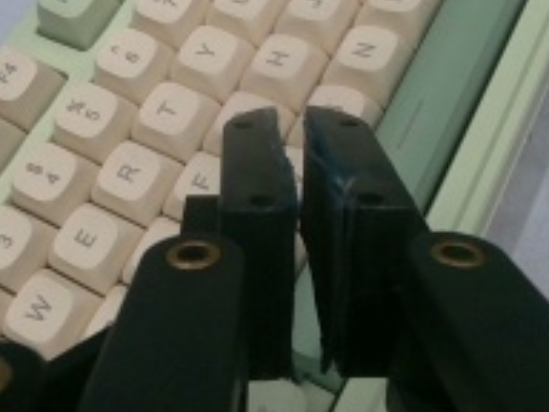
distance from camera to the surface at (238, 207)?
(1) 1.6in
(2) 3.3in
2
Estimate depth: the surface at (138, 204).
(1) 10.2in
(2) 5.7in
2
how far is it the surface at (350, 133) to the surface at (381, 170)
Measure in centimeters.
1.4cm
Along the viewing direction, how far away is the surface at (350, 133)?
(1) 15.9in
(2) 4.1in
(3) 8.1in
2
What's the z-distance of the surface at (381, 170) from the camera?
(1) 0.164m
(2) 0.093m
2
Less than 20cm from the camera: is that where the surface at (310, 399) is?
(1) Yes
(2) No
1
